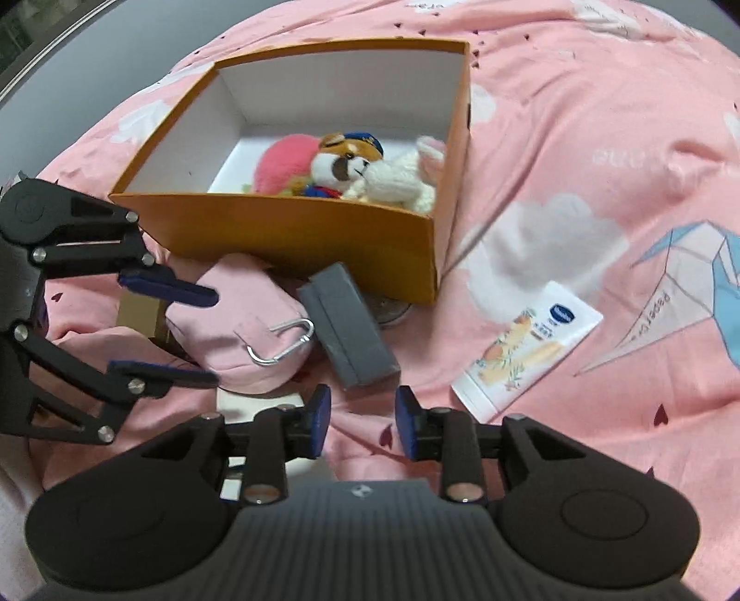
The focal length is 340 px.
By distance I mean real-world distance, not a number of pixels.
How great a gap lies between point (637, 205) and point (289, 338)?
0.881 ft

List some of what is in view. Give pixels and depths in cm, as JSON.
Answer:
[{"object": "grey case", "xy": [347, 323], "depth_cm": 20.4}, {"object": "blue cap", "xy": [366, 138], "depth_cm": 29.4}, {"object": "orange box", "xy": [296, 236], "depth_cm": 22.9}, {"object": "pink bedspread", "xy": [578, 115], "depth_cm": 25.2}, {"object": "silver carabiner", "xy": [282, 342], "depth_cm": 21.1}, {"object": "white cream tube", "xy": [527, 351], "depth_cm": 22.1}]

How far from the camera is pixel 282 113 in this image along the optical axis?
383mm

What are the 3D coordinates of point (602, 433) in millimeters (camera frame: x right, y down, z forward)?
(141, 73, 162)

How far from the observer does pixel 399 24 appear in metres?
0.41

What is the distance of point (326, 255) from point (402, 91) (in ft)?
0.70

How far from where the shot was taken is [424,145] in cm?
23.3

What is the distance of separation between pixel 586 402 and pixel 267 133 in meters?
0.45

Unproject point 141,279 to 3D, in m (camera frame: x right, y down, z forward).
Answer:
(-0.113, -0.016, 0.148)

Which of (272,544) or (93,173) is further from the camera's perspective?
(93,173)

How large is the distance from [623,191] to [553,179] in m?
0.07

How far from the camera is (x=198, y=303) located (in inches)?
7.02

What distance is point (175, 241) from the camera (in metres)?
0.31

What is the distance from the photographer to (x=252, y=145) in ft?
1.30

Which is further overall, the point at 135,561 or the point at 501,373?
the point at 501,373

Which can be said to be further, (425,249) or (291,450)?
(425,249)

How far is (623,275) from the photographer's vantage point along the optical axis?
192 mm

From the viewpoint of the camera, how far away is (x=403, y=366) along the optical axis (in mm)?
269
